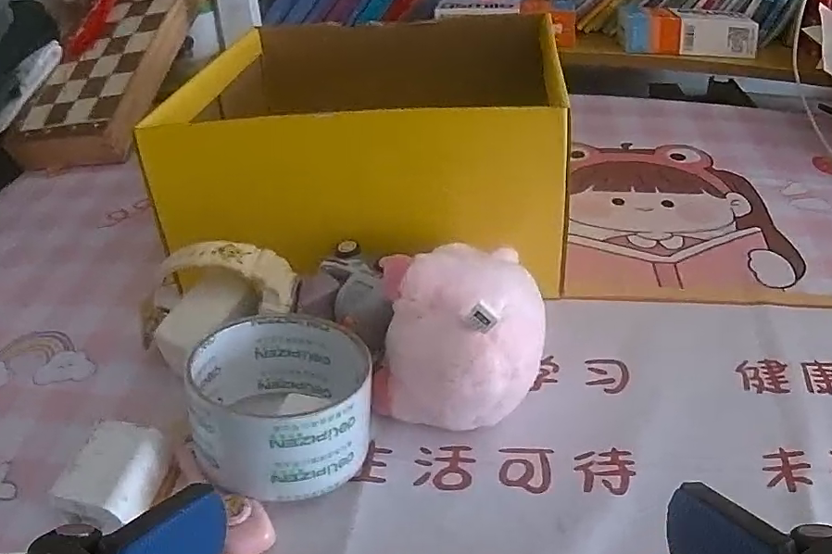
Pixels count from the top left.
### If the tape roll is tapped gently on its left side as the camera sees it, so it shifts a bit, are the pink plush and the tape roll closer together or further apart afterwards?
closer together

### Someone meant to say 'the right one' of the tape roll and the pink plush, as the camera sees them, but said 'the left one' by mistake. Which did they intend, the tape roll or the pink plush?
the pink plush

